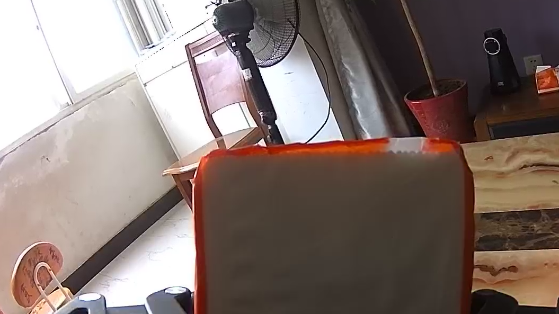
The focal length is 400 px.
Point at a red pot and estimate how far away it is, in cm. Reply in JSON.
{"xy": [442, 117], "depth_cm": 144.0}
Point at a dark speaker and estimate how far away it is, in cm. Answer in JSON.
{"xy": [501, 65], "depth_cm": 141.6}
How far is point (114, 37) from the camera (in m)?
2.411
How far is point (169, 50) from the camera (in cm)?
216.9
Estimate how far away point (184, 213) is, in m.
2.497
